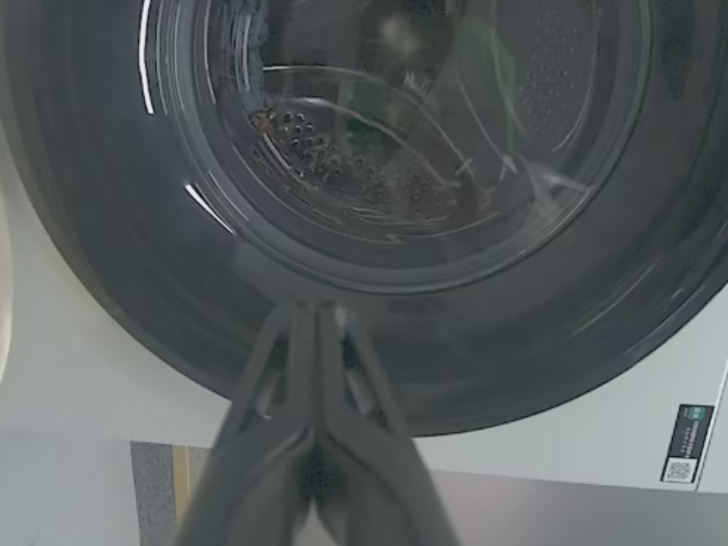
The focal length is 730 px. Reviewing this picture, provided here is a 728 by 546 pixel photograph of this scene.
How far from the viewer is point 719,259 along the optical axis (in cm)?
42.4

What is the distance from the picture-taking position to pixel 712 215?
17.14 inches

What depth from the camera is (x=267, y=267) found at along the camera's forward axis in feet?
1.667

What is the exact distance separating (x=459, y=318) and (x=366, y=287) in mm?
68

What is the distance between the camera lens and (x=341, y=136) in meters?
0.496

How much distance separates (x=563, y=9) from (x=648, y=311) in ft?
0.639

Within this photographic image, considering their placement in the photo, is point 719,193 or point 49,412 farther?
point 49,412

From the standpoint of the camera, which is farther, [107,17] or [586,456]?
[586,456]

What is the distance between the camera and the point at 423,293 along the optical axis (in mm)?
506

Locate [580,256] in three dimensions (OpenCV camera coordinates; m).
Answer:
(0.140, -0.011, 0.472)

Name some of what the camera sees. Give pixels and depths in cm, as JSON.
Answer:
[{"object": "steel drum", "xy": [412, 37], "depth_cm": 47.6}]

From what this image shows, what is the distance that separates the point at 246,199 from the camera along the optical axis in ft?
1.665

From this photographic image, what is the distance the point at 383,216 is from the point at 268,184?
0.085 meters

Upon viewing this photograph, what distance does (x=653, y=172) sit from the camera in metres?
0.444

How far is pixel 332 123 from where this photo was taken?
495 millimetres

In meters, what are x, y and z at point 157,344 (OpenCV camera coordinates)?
(-0.137, 0.047, 0.478)

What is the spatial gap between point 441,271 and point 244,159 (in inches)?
6.22
